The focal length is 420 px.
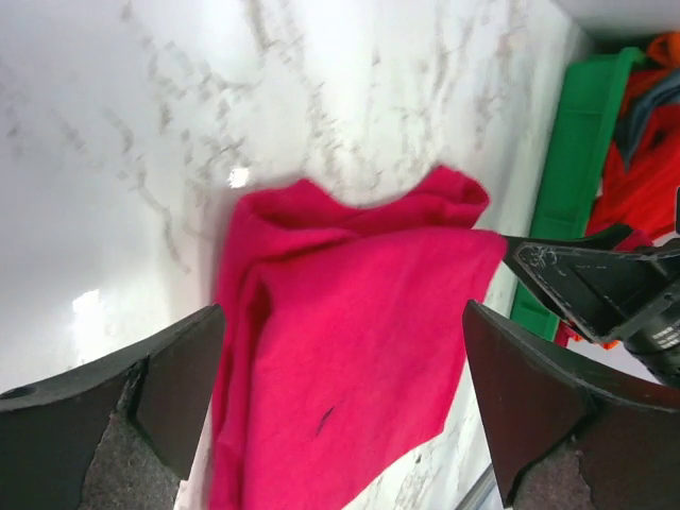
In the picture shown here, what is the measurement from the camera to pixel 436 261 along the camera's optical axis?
0.931ft

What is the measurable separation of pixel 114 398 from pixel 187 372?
0.035m

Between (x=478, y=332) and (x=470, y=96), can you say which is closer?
(x=478, y=332)

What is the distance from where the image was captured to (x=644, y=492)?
6.2 centimetres

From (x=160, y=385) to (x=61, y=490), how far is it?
3.1 centimetres

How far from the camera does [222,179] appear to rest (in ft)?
0.577

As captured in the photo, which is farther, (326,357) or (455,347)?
(455,347)

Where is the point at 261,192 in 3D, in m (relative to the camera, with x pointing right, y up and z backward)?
(-0.037, 0.028, -0.184)

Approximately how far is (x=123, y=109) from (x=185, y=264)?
6.4cm

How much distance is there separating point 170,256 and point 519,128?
35.8 cm

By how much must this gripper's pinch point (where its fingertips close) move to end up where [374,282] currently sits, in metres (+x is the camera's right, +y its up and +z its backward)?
(0.017, 0.005, -0.082)

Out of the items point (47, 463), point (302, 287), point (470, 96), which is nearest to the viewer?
point (47, 463)

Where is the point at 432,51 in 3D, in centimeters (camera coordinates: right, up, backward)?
(5.5, 12.9, -26.1)

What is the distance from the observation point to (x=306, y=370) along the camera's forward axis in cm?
20.9

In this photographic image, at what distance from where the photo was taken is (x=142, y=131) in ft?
0.480

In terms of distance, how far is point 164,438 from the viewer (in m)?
0.099

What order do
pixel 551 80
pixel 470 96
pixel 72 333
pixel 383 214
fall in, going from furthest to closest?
pixel 551 80 > pixel 470 96 > pixel 383 214 > pixel 72 333

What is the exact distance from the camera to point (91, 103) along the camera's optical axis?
0.132 m

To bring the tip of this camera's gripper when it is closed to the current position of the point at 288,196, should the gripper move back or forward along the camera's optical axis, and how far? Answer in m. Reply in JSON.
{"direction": "forward", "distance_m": 0.044}

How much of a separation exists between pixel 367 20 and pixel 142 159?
0.134 metres

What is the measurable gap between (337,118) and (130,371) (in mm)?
167

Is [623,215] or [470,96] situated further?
[623,215]

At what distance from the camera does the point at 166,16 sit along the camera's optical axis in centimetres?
14.1

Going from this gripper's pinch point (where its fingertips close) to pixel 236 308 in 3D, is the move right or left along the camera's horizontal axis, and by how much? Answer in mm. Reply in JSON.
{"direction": "left", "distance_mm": 47}

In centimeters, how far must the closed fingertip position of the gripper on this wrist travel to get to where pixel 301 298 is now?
3.7

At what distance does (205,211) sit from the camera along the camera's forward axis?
0.175 m

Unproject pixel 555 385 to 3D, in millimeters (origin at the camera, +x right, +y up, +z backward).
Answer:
(42, -26, -83)
